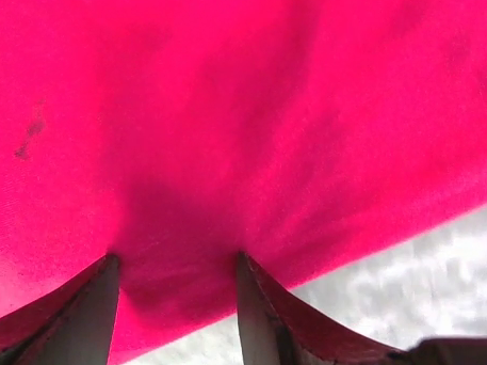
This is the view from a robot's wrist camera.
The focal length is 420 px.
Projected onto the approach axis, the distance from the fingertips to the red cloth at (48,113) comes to 0.7 in.
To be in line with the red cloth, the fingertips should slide 1.4 in to the left.
